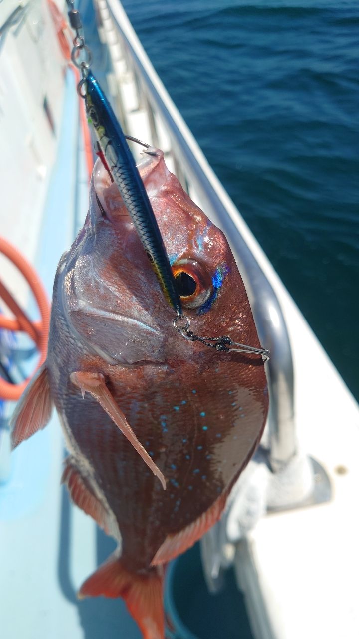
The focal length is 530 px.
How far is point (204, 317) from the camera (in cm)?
25.8
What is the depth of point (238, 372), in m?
0.278
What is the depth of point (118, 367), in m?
0.266
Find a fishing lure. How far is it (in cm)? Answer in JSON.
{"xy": [130, 186], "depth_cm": 18.9}
